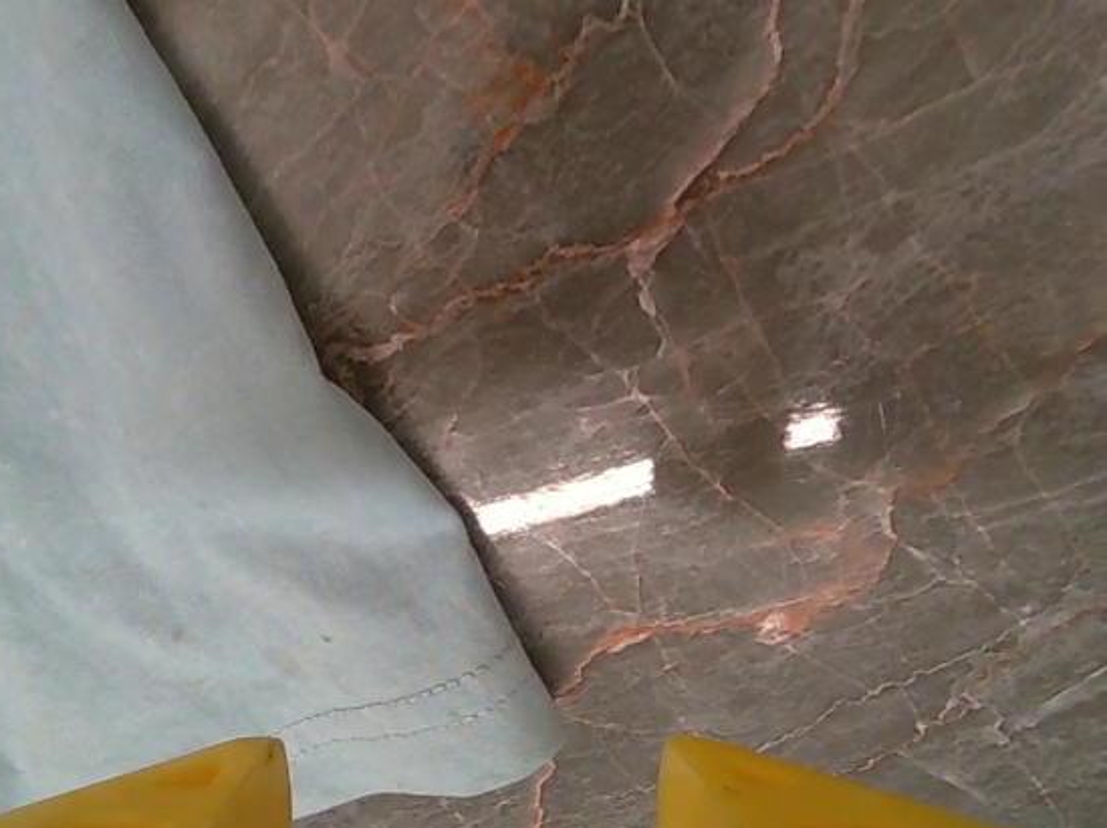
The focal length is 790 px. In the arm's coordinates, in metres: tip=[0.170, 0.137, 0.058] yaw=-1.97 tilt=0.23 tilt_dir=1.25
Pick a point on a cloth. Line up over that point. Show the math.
Cloth: pixel (124, 544)
Where the gripper would land: (535, 562)
Gap right in the picture ≈ -0.078 m
Gap up in the picture ≈ -0.006 m, ignoring height (the point only appears above the landing spot because of the viewpoint)
Picture right, in the arm's axes = (cos(yaw), sin(yaw)) = (cos(-1.97), sin(-1.97)) = (-0.389, -0.921)
Picture up, in the arm's axes = (-sin(yaw), cos(yaw)) = (0.921, -0.389)
Move = gap right × picture right + gap up × picture up = -0.078 × (-0.389, -0.921) + (-0.006) × (0.921, -0.389) = (0.025, 0.074) m
New position = tip + move = (0.170, 0.137) + (0.025, 0.074) = (0.195, 0.211) m
Distance to move = √(0.025² + 0.074²) = 0.078 m
Already lined up (within 0.02 m)? 0.078 ≥ 0.02, so no
